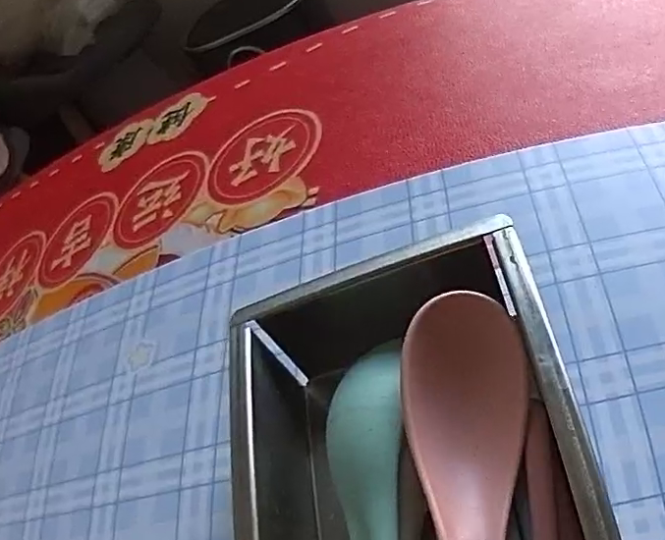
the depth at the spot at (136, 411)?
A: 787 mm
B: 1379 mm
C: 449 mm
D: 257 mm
D

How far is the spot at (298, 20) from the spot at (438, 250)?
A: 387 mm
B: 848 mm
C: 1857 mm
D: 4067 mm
B

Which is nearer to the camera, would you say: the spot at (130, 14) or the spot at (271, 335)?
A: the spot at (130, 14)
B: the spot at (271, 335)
B

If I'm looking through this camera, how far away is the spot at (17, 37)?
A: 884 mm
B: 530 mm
A

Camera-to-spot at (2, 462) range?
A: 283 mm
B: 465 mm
A

